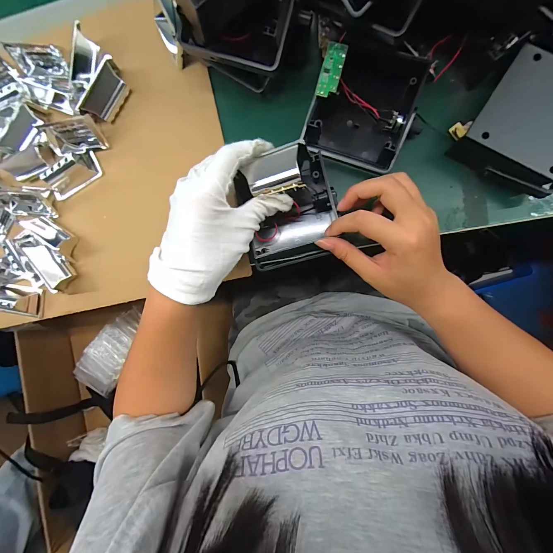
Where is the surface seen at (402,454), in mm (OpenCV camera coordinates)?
(89, 127, 196)

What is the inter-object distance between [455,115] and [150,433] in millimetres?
435

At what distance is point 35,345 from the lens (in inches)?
25.15

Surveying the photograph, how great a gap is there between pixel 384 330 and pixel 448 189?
168 mm

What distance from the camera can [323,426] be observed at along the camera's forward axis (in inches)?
8.44

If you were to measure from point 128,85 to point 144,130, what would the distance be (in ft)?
0.16

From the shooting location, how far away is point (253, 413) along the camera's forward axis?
9.94 inches

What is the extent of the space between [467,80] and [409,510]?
1.176ft

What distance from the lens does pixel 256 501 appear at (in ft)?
0.58

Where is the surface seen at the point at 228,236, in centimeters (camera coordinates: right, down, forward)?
(-3.9, -3.2, 22.4)

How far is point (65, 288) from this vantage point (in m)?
0.33

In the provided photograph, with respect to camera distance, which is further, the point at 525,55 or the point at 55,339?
the point at 55,339

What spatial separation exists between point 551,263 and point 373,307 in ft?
2.61

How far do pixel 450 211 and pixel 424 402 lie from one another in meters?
0.18

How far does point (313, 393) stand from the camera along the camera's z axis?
242 millimetres

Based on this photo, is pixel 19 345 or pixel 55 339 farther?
pixel 55 339

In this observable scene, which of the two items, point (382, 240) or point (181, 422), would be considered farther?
point (181, 422)

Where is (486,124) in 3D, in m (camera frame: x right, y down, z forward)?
(0.176, -0.127, 0.232)

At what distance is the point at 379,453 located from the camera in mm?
197

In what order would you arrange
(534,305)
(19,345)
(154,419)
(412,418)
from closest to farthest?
1. (412,418)
2. (154,419)
3. (19,345)
4. (534,305)

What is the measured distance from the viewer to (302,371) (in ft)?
0.92

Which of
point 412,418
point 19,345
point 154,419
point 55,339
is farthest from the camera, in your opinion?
point 55,339

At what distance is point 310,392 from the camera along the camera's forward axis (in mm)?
243
